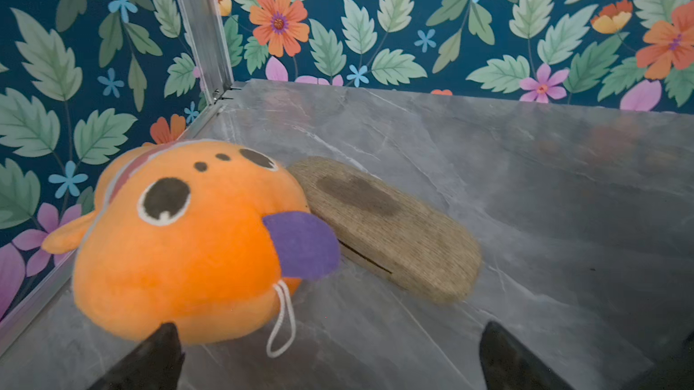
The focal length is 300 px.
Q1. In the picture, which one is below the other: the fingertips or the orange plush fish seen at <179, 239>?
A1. the fingertips

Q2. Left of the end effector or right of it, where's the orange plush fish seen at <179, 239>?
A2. left

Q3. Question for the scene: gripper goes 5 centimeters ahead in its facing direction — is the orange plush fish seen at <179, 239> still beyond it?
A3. no

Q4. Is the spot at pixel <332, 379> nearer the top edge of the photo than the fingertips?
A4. no

